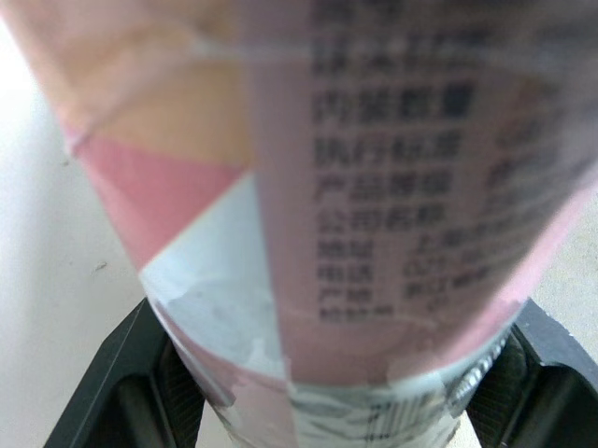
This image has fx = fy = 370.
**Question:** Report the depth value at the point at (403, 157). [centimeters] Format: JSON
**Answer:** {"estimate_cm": 4.1}

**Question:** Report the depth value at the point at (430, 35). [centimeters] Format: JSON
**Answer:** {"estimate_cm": 3.7}

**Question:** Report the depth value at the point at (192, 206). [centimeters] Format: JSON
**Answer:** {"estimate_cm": 4.7}

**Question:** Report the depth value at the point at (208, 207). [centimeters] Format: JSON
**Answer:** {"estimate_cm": 4.6}

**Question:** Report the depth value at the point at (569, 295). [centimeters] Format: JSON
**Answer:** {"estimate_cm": 10.5}

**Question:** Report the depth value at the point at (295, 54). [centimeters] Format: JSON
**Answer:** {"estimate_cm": 3.7}

